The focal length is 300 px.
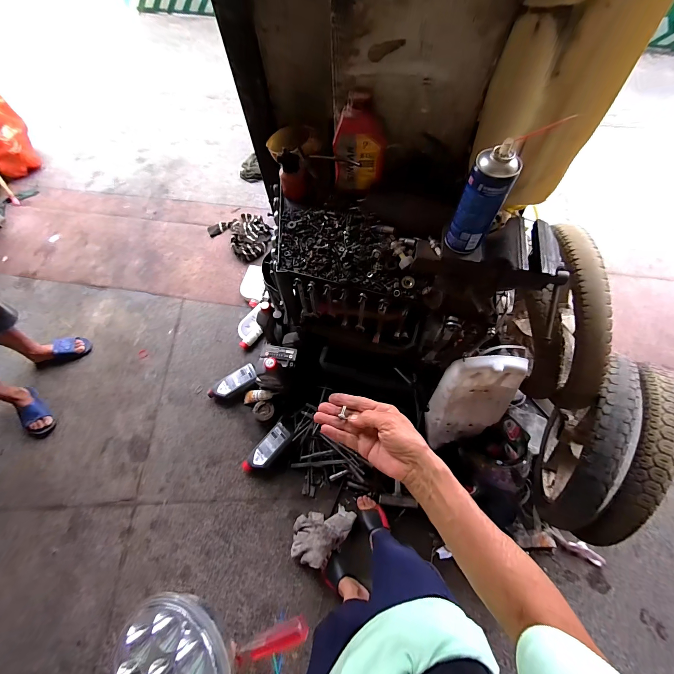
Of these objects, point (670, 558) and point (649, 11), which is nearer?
point (649, 11)

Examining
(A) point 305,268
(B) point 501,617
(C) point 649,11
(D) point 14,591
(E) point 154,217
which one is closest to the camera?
(B) point 501,617

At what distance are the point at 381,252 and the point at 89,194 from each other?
2119 millimetres

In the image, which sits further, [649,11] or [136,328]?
[136,328]

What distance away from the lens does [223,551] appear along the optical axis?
1129 mm

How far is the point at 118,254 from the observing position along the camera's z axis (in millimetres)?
1737

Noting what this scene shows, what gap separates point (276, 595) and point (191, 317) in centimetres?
122.7

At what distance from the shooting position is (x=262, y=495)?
120.9 centimetres

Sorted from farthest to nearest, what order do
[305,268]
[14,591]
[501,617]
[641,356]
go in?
[641,356], [14,591], [305,268], [501,617]

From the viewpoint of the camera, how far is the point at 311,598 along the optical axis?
1.070m

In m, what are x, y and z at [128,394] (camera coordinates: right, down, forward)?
(-0.935, 0.260, 1.364)

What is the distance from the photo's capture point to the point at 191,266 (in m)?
1.671

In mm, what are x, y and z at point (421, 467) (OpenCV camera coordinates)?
(99, 151, 354)

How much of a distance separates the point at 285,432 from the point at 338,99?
3.519 feet

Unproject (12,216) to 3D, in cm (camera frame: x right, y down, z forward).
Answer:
(-194.5, -72.4, 182.4)

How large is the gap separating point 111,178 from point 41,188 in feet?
1.327

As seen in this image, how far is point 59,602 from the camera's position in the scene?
3.477 ft

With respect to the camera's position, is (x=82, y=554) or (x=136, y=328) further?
(x=136, y=328)

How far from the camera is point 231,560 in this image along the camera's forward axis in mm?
1120

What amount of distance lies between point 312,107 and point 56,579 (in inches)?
71.17

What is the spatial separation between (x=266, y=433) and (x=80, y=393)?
851 millimetres

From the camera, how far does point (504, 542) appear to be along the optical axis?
12.69 inches

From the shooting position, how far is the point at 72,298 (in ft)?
5.183
